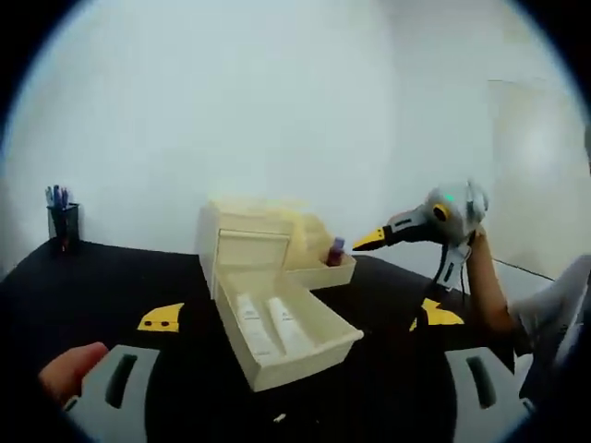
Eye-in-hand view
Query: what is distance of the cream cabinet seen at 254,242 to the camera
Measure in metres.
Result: ~0.306 m
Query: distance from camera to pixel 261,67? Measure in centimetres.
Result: ~41.6 cm
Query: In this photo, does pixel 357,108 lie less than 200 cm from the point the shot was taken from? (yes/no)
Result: yes
